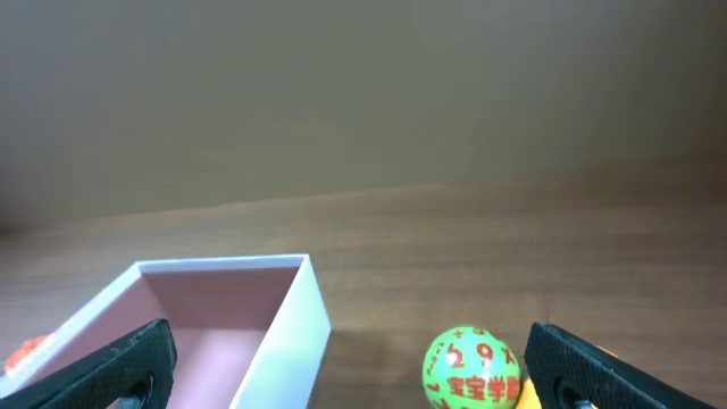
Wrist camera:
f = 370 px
how should the end effector move to reach the green ball at column 470, row 369, relative to itself
Use centimetres. Round it. Leave out the unit. Count left and up and forward as positive.
(-7, -12, 9)
